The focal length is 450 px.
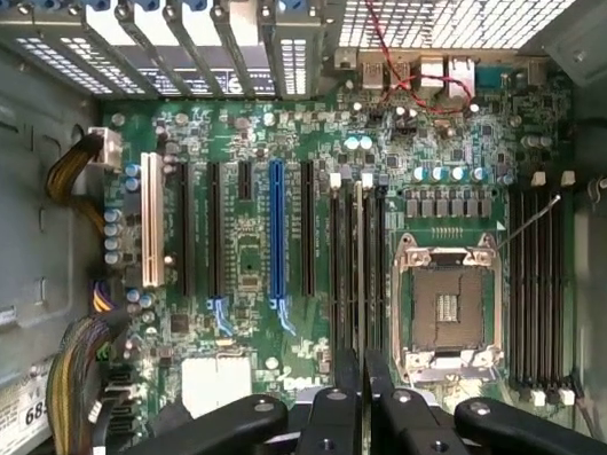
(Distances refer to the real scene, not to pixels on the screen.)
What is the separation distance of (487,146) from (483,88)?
1.56 inches

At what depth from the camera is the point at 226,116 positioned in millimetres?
312

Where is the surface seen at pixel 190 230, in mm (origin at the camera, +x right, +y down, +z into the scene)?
(-75, 2, 304)

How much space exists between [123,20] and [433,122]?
202mm

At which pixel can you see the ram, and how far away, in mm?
[359, 253], 306 mm

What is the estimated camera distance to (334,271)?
0.308m

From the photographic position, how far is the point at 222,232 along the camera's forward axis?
306mm

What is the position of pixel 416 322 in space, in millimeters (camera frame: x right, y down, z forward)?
(78, 66, 307)

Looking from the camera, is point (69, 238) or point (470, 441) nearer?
point (470, 441)

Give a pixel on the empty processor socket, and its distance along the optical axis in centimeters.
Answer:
(451, 298), 30.8 centimeters

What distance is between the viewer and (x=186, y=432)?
9.2 cm

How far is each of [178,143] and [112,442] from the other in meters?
0.200

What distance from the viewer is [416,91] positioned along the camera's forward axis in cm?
29.8

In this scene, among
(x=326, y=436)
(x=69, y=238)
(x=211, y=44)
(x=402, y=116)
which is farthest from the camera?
(x=402, y=116)

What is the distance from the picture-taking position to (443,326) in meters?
0.307

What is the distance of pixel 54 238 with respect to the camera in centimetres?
26.4

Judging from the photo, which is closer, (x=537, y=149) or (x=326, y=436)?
(x=326, y=436)

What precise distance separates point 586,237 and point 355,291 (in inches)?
6.50

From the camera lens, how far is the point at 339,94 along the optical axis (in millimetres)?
312
